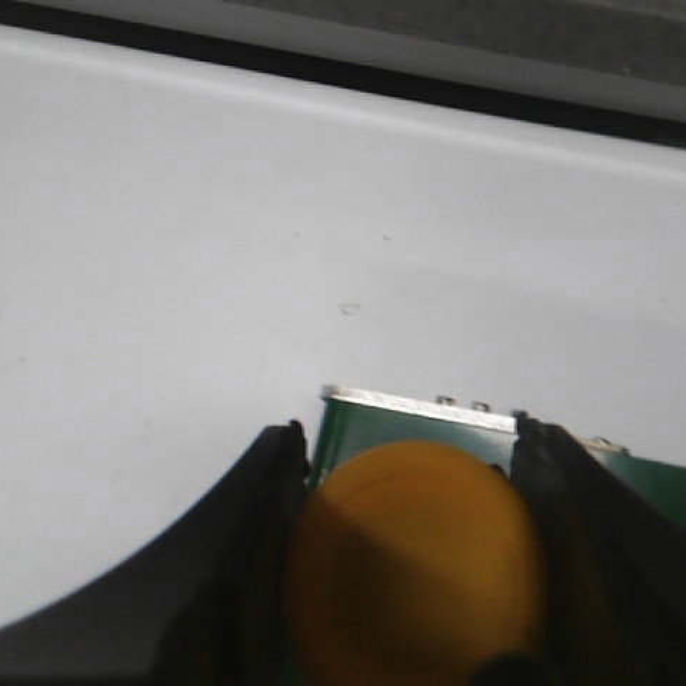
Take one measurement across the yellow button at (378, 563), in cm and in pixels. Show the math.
Real span ~ 3.7 cm
Opposite edges: (287, 563), (542, 563)
Span in the image = 542 - 287 = 255 px
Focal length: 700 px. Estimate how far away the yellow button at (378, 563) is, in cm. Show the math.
Depth = focal length * real span / span in the image = 700 * 3.7 / 255 = 10.2 cm
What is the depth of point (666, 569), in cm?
7.6
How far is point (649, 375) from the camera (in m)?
0.33
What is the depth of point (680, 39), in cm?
27.8
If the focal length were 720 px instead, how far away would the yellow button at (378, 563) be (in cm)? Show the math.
Depth = focal length * real span / span in the image = 720 * 3.7 / 255 = 10.4 cm
